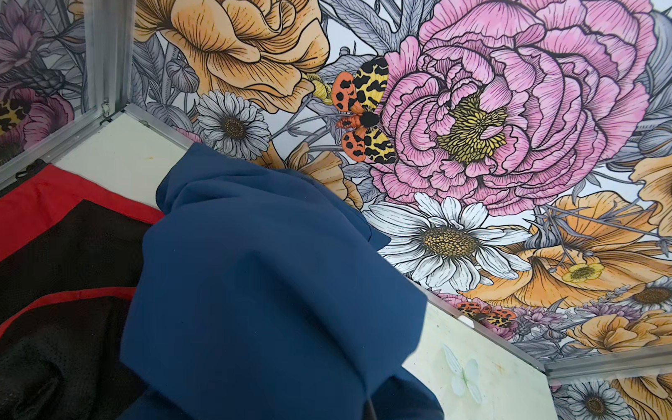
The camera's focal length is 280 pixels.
Q: Seen from the camera, which is farther off, point [180, 102] or point [652, 20]?
A: That's point [180, 102].
Q: From the camera, how far is point [436, 175]?
A: Somewhere near 18.5 in.
Q: Please report the distance between the lens and point [663, 194].
A: I'd say 16.4 in.
